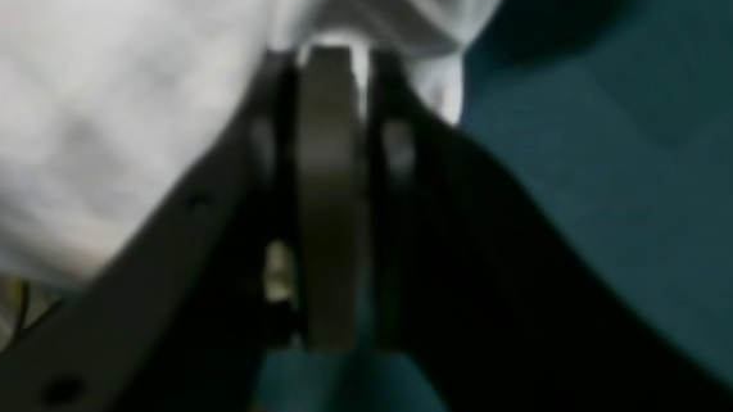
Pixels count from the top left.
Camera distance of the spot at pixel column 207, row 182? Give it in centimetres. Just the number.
8.3
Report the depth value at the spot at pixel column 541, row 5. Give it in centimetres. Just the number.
12.8
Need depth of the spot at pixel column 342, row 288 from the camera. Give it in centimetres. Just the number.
9.6
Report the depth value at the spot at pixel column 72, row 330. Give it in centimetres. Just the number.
6.5
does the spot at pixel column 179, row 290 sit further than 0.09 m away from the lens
nope
